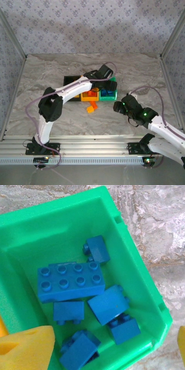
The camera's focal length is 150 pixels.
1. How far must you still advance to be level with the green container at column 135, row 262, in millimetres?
roughly 60 millimeters
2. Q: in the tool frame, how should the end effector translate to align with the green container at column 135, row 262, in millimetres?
right 17 millimeters and up 25 millimeters
